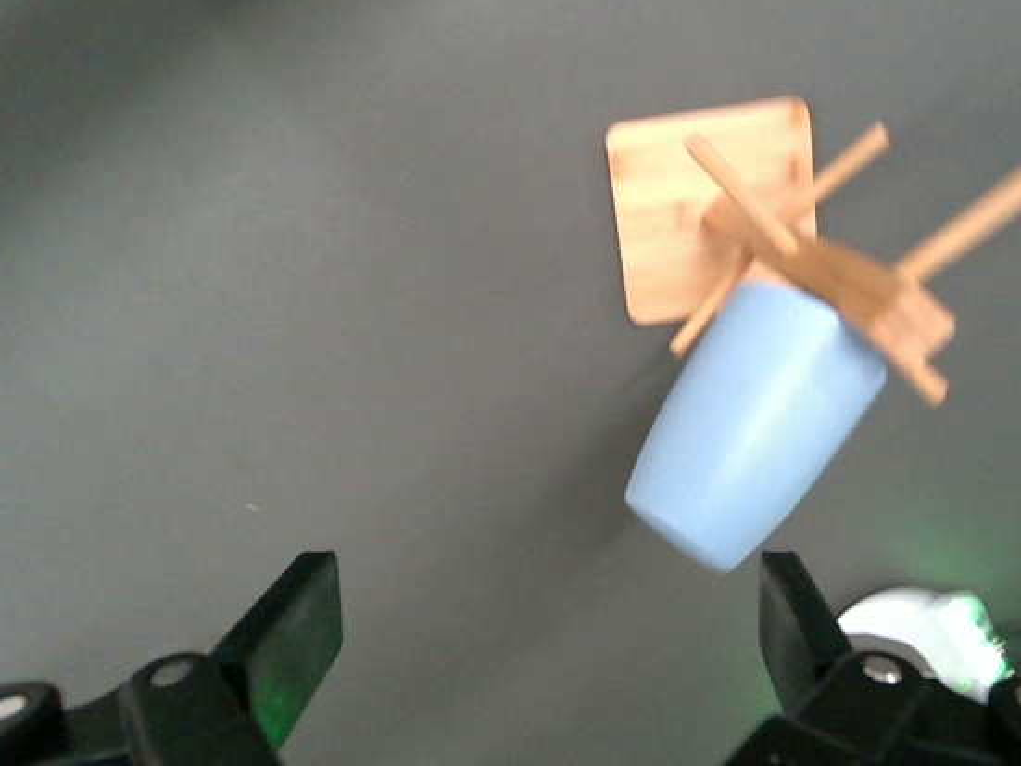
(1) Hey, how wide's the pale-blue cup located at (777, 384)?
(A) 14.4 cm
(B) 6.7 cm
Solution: (B)
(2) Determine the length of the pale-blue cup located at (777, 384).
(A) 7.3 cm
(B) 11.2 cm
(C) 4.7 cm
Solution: (B)
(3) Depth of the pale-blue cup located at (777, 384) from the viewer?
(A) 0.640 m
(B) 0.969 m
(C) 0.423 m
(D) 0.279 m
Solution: (D)
